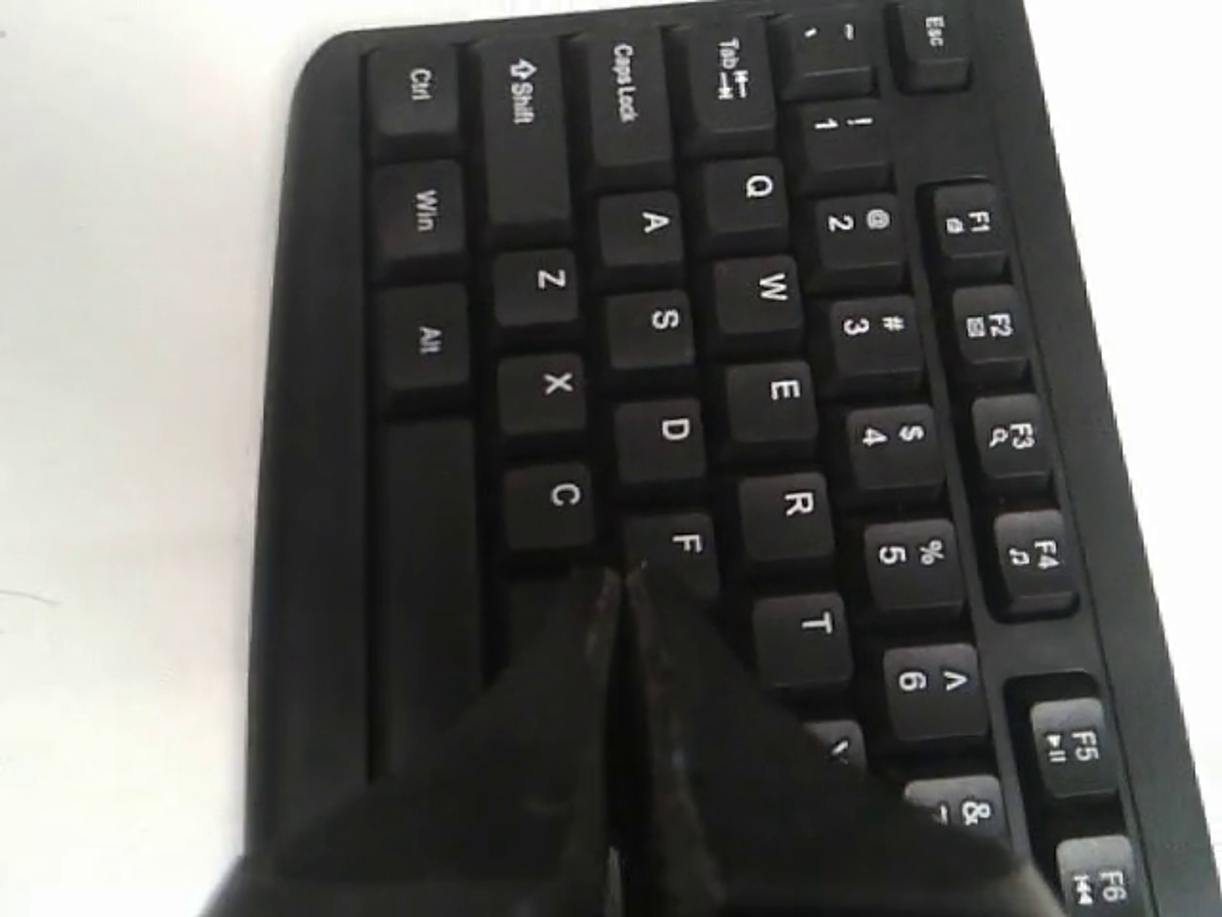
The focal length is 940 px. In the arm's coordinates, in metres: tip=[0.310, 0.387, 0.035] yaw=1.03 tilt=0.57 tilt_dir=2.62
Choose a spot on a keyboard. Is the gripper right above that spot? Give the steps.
Keyboard: pixel (701, 291)
Going straight down, the gripper lands at: (618, 676)
Gap right in the image: about 0.014 m
Gap up in the image: about 0.063 m
Image right, in the arm's axes = (cos(yaw), sin(yaw)) = (cos(1.03), sin(1.03)) = (0.515, 0.857)
Image up, in the arm's axes = (-sin(yaw), cos(yaw)) = (-0.857, 0.515)
Move = gap right * image right + gap up * image up = 0.014 * (0.515, 0.857) + 0.063 * (-0.857, 0.515) = (-0.047, 0.044) m
New position = tip + move = (0.310, 0.387) + (-0.047, 0.044) = (0.263, 0.431) m
Distance to move = sqrt((-0.047)^2 + 0.044^2) = 0.064 m
Lined up (within 0.02 m)? 0.064 >= 0.02, so no
